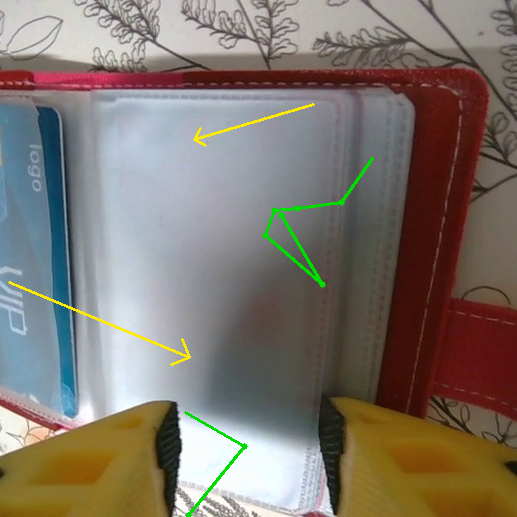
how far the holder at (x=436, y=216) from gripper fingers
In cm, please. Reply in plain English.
5.7cm, roughly.
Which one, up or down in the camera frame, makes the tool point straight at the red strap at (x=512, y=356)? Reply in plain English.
It's up.
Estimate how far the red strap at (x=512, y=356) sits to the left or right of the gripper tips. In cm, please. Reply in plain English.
It's 5.0cm right.
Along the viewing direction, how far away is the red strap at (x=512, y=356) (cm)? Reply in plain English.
Maybe 7.9cm.
